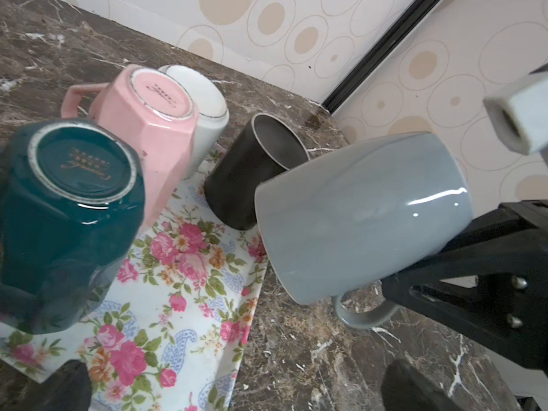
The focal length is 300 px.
**Question:** To get the pink mug located at (x=145, y=108) sliding toward the black mug located at (x=267, y=150), which side of it do I hit, left or right, camera view?
**Answer:** left

**Question:** To guard the pink mug located at (x=145, y=108) against a sideways collision with the black mug located at (x=267, y=150), on which side of the pink mug located at (x=145, y=108) should a bumper go, left or right?
**Answer:** right

**Question:** Suppose you trimmed away the right half of the picture. Would most of the floral tray located at (x=159, y=345) remain?
**Answer:** yes

